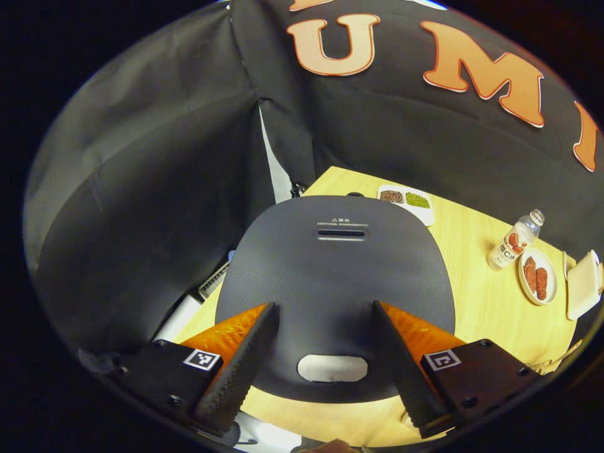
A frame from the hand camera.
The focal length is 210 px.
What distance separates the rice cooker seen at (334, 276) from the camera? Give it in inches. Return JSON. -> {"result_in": 6.6}
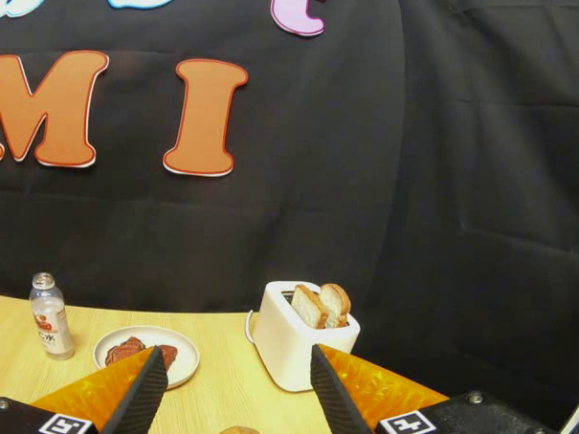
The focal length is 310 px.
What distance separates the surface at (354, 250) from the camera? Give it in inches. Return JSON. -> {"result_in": 35.8}
